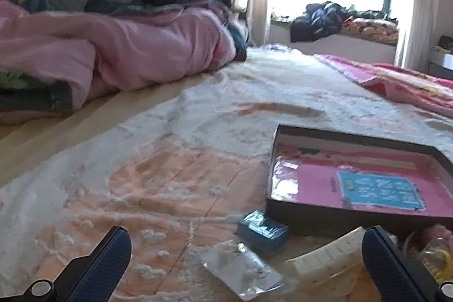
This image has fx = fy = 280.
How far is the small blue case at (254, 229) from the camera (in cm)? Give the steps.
Real size ≈ 4.5 cm
Endpoints: (239, 220), (281, 246)
Size in pixels = √((281 - 239)² + (246 - 220)²) = 49 px
Distance = focal length · real size / size in pixels = 280 · 4.5 / 49 = 25.7 cm
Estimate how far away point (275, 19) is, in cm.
270.4
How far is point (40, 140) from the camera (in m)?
0.410
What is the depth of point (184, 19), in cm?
82.6
